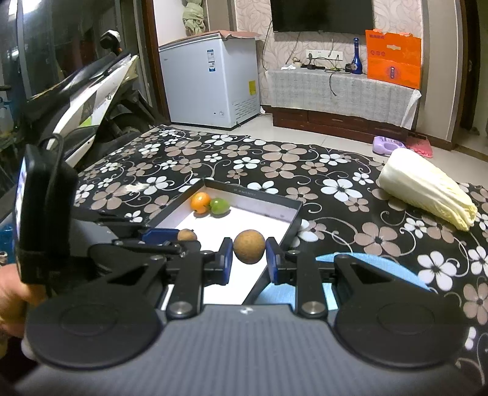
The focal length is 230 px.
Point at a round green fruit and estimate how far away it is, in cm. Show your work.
Pixel: (220, 206)
Endpoints: (209, 206), (230, 206)
Span in the image = 230 - 209 = 21 px
Actual span ≈ 3.2 cm
Distance from the camera = focal length · actual span / span in the image = 230 · 3.2 / 21 = 35.0 cm
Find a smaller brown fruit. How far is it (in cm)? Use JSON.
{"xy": [187, 235], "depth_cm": 24.7}
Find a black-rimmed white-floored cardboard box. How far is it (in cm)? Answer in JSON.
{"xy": [262, 196], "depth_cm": 32.9}
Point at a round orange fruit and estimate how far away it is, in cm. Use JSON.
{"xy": [200, 202], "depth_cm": 34.6}
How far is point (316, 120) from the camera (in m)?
1.729
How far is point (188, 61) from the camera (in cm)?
177.6
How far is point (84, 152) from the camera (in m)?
0.931
